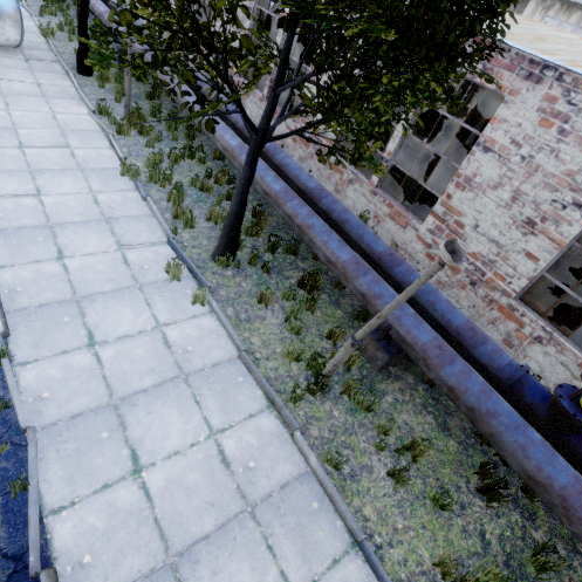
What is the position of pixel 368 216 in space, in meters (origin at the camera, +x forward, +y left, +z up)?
(10.46, -2.15, 2.12)

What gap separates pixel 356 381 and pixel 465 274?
4016 millimetres

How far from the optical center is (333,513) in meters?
5.00

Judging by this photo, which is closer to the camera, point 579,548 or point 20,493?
point 20,493

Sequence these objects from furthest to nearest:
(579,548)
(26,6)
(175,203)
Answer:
1. (26,6)
2. (175,203)
3. (579,548)

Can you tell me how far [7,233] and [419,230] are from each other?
873 cm

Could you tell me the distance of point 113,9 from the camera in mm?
3660

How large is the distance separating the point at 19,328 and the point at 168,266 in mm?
2454

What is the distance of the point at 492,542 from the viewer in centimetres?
542

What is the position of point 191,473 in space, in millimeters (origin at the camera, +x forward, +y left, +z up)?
(4776, 1251, -2271)

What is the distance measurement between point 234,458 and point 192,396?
1.05 metres

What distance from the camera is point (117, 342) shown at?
568 centimetres

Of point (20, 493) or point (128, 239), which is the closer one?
point (20, 493)

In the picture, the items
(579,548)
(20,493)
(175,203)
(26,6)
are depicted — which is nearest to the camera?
(20,493)

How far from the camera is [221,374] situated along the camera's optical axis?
590cm

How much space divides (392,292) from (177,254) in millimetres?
4200

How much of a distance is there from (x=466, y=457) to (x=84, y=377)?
19.6 feet

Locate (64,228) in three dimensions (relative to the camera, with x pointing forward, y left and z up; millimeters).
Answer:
(6999, 4338, 1200)

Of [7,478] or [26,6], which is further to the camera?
[26,6]

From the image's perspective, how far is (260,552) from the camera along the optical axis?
14.6 ft

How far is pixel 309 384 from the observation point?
6.02 meters

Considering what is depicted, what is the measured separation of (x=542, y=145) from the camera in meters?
6.98

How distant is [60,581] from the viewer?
12.2ft
